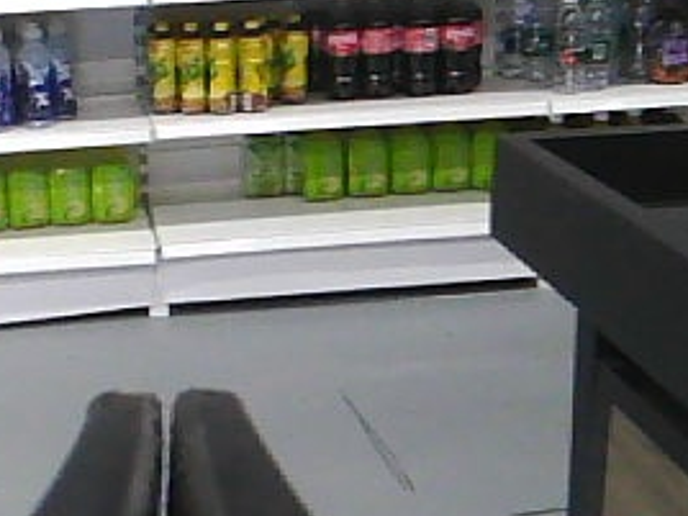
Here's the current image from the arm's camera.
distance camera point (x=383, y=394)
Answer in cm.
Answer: 243 cm
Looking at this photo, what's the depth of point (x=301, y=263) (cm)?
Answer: 276 cm
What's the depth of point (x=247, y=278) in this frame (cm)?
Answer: 273 cm
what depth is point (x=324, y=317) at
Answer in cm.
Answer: 273 cm
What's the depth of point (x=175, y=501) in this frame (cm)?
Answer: 11 cm
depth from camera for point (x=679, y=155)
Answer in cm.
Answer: 104 cm
